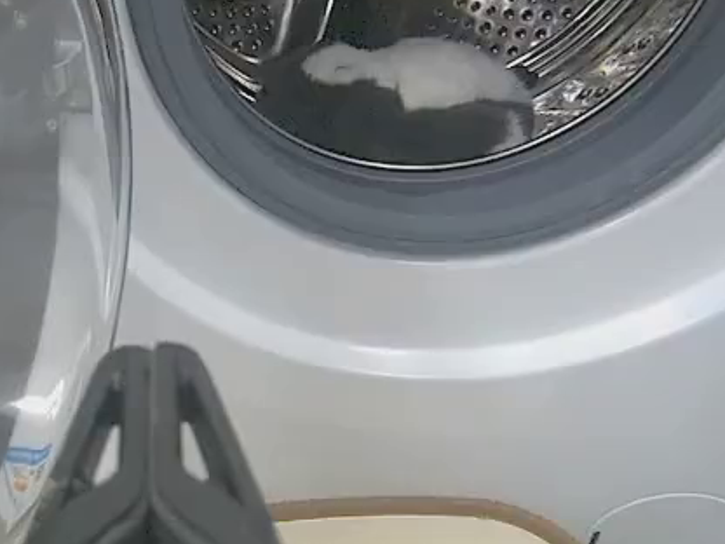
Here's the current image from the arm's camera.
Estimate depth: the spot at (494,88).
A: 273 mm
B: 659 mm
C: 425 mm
B
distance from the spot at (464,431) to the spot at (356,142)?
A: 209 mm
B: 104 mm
A
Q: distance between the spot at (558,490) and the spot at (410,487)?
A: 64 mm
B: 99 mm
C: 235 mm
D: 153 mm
B
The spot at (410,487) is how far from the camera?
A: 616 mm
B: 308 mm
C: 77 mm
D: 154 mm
A
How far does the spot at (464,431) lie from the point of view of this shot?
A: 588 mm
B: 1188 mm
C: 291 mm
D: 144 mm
A
